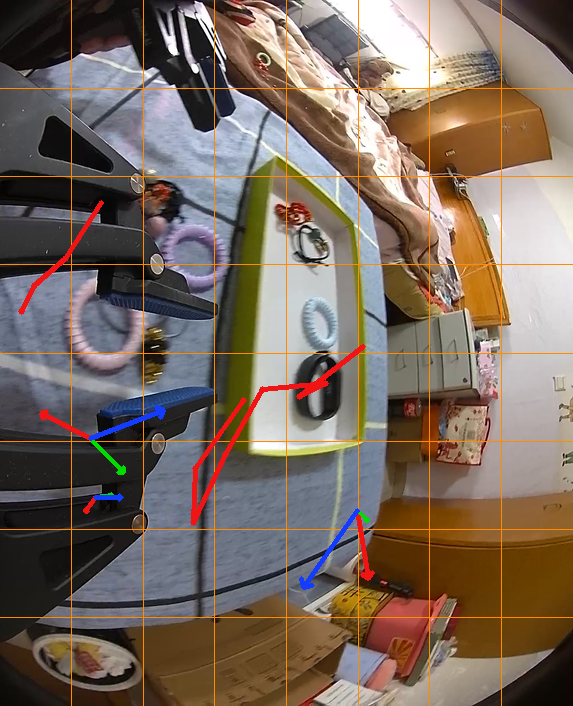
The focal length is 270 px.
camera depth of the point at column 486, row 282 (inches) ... 52.2
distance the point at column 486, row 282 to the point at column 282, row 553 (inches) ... 73.5
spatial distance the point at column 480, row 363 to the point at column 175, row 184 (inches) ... 62.5
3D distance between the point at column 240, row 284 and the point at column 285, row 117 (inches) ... 21.9
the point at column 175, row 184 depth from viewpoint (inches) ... 6.9
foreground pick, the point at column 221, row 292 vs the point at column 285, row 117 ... point at column 221, row 292
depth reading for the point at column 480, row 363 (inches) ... 46.8
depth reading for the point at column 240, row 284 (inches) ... 8.1
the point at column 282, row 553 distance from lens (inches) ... 7.9
